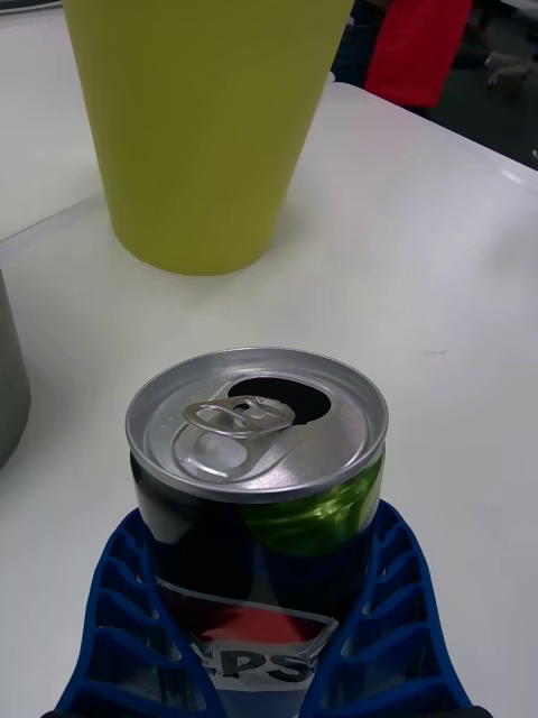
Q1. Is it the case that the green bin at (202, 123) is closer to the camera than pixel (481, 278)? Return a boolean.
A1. true

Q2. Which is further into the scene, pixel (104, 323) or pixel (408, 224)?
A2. pixel (408, 224)

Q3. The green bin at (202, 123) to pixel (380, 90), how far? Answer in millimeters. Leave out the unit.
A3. 692

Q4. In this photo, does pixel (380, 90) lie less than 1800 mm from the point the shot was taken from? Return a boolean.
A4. true

